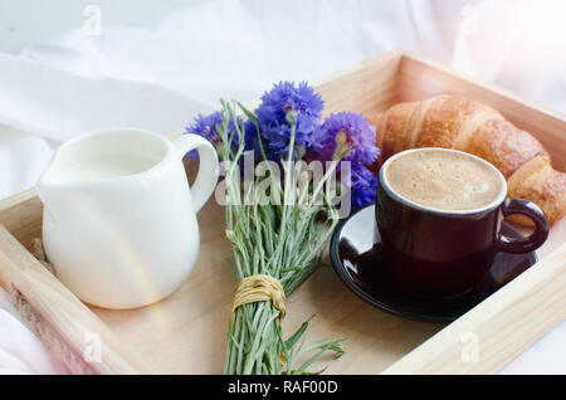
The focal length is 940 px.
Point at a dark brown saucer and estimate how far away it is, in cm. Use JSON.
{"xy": [385, 288], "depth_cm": 53.8}
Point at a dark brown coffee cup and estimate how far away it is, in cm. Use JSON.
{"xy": [448, 238], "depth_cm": 51.0}
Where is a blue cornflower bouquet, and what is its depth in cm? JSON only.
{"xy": [284, 210], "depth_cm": 56.3}
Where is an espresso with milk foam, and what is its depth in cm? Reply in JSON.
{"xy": [443, 180], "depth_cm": 53.2}
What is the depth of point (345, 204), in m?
0.613
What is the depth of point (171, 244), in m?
0.523
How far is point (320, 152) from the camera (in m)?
0.613
